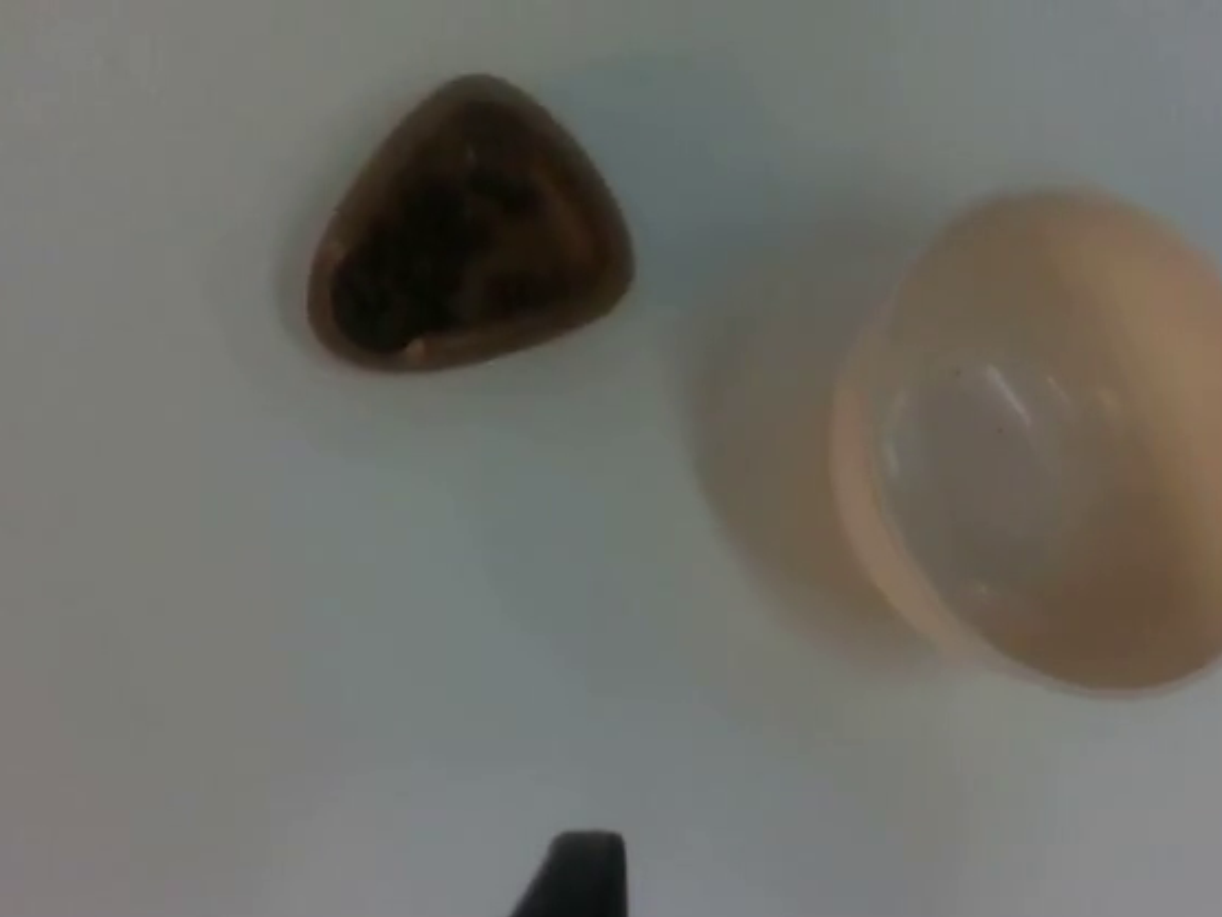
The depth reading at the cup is 37.4 cm.
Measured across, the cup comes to 9.0 cm.
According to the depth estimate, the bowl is 36.4 cm from the camera.
